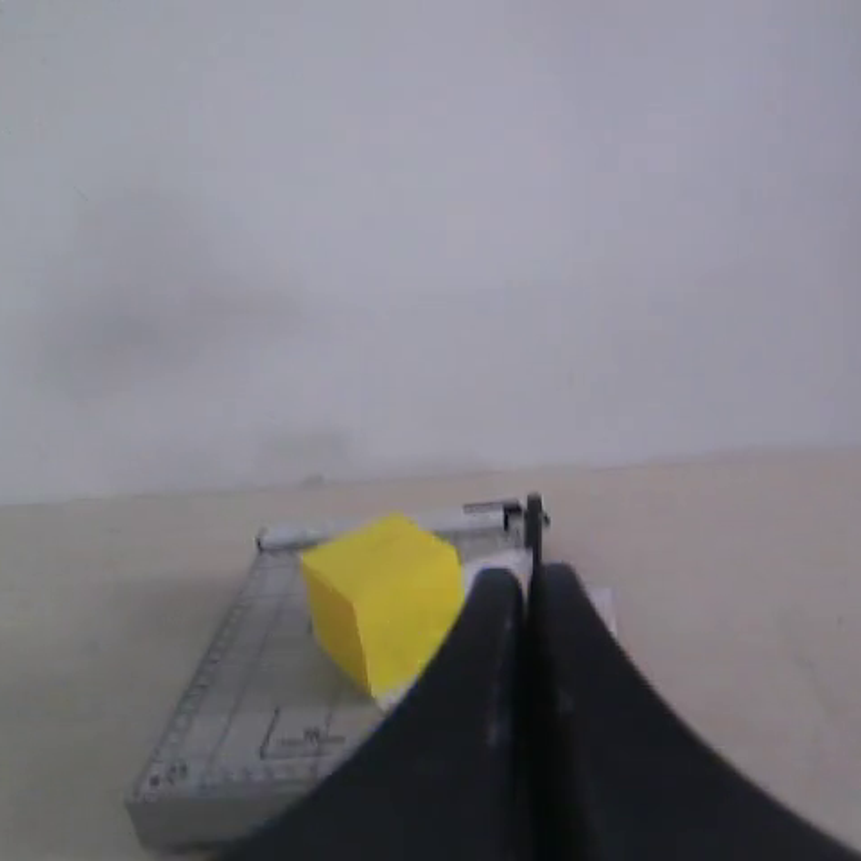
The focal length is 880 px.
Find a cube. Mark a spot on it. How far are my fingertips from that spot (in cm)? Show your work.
Where the fingertips would meet: pixel (525, 628), depth: about 12.0 cm
Cube: pixel (386, 587), depth: about 43.0 cm
Ahead = object depth - fingertip depth = 43.0 - 12.0 = 31.0 cm
Right of the fingertips: about -6.9 cm
Down from the fingertips: about 6.2 cm
Straight-line distance = sqrt(ahead^2 + right^2 + down^2) = sqrt(31.0^2 + (-6.9)^2 + 6.2^2) = 32.4 cm
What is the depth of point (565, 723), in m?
0.080
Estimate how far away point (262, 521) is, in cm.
70.4
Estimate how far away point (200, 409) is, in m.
0.724
